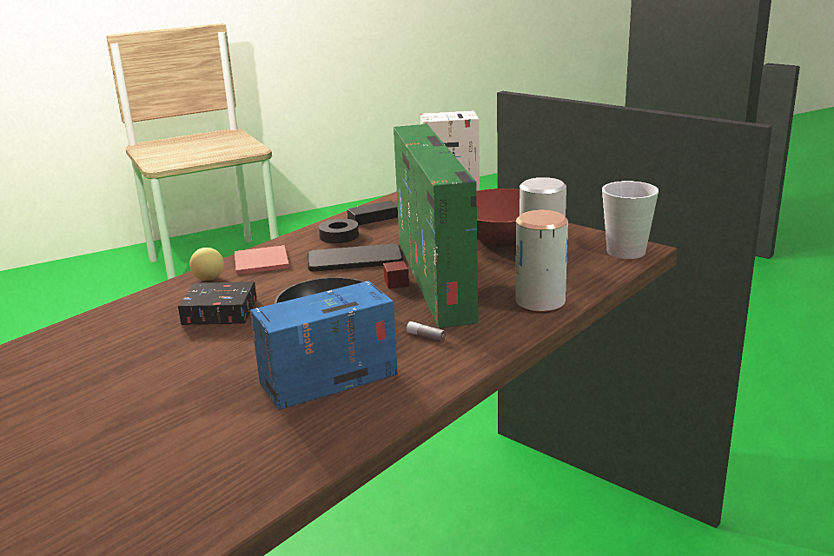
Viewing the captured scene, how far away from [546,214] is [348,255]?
0.340 m

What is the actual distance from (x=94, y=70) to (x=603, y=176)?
2231 millimetres

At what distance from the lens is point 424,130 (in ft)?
4.092

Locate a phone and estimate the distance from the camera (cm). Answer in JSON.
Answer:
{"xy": [354, 257], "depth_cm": 129.1}

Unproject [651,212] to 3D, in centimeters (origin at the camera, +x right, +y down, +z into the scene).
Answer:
(34.2, -9.6, 123.9)

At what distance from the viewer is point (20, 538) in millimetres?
750

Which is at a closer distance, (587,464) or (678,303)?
(678,303)

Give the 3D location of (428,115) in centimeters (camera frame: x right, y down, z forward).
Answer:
(2.0, -27.4, 143.8)

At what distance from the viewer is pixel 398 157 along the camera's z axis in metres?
1.263

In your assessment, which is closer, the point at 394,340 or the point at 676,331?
the point at 394,340

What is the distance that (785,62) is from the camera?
4.795m

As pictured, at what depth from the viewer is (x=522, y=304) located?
1.118m

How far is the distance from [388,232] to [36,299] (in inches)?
81.25

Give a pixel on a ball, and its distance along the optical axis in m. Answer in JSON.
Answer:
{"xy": [207, 264], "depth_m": 1.225}

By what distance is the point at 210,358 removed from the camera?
1.037 metres

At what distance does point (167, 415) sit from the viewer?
3.028ft

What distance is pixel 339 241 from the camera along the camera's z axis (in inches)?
53.90

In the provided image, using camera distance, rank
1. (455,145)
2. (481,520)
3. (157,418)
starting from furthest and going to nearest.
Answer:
(481,520), (455,145), (157,418)

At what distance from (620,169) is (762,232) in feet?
5.328
